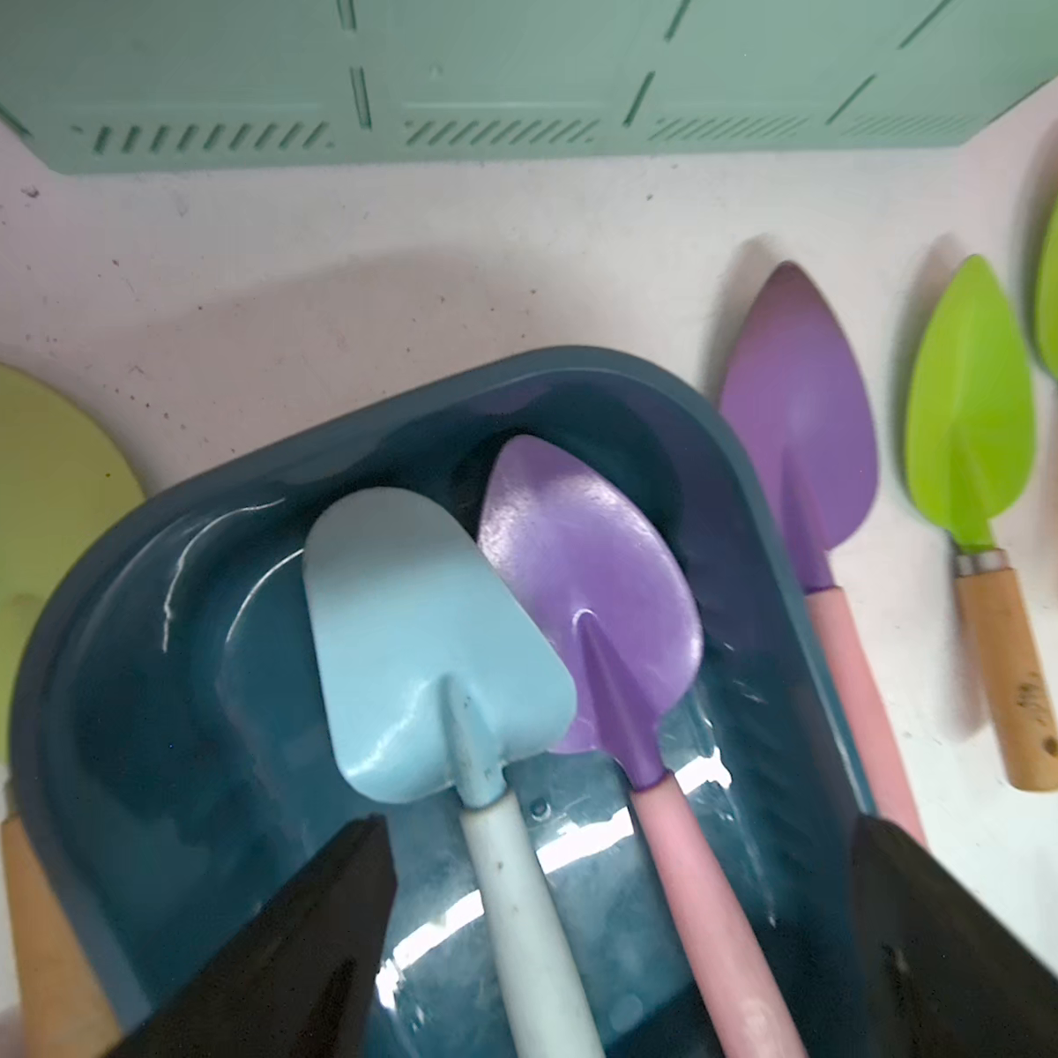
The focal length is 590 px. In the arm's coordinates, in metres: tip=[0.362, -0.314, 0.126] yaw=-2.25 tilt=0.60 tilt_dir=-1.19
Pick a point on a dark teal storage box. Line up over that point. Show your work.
Dark teal storage box: at (69, 659)
Spot straight below the gripper: (520, 707)
Gap right in the image ≈ -0.095 m
Gap up in the image ≈ 0.026 m
Image right, in the arm's axes = (cos(yaw), sin(yaw)) = (cos(-2.25), sin(-2.25)) = (-0.628, -0.778)
Image up, in the arm's axes = (-sin(yaw), cos(yaw)) = (0.778, -0.628)
Move = gap right × image right + gap up × image up = -0.095 × (-0.628, -0.778) + 0.026 × (0.778, -0.628) = (0.080, 0.058) m
Target = tip + move = (0.362, -0.314) + (0.080, 0.058) = (0.442, -0.256) m
Distance to move = √(0.080² + 0.058²) = 0.099 m
Lined up before the move (within 0.02 m)? 0.099 ≥ 0.02, so no
